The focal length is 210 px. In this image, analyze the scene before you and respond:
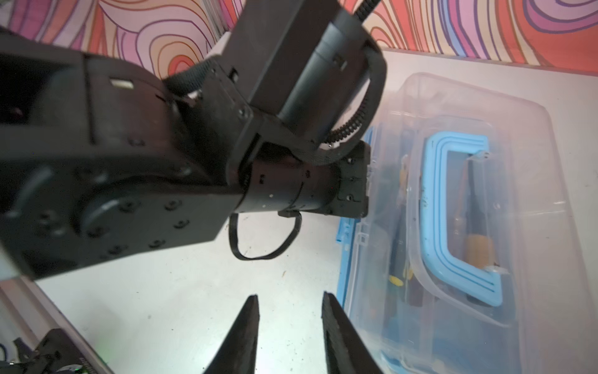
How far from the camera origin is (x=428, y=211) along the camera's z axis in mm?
186

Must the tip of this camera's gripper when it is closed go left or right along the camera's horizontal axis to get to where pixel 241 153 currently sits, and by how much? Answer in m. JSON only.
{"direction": "left", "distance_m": 0.020}

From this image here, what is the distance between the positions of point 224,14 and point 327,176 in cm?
69.5

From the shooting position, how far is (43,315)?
0.346 meters

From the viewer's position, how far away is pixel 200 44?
63.8 cm

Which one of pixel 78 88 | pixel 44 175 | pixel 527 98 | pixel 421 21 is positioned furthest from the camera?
pixel 421 21

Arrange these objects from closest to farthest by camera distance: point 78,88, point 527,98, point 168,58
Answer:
point 78,88
point 527,98
point 168,58

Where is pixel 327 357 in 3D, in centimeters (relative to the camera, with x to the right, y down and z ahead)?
(1.7, 6.5, 8.5)

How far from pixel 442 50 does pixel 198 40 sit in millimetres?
641

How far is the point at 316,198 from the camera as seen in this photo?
0.173 m

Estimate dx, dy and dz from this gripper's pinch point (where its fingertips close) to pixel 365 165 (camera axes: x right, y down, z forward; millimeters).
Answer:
(67, -67, 84)

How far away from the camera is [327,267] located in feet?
0.976

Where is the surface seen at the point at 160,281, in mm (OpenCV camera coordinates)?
(-203, 143, 337)

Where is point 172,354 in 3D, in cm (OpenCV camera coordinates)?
(-15.9, 21.8, 28.9)

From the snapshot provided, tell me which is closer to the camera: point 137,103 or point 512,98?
point 137,103

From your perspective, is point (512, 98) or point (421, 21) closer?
point (512, 98)

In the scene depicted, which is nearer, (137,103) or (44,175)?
(44,175)

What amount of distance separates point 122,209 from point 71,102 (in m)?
0.038

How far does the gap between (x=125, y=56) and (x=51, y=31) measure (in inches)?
4.69

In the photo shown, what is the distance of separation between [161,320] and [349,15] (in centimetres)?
39.9

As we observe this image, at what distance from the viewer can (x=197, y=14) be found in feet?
1.980

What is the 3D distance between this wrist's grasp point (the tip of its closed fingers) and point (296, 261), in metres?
0.221

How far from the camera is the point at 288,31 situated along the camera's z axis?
77mm

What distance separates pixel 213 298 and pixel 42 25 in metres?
0.532

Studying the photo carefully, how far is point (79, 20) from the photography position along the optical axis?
1.327 ft

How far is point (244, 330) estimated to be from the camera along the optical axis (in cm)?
7.1

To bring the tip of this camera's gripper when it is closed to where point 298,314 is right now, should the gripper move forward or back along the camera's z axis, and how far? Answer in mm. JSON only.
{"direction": "forward", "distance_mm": 186}
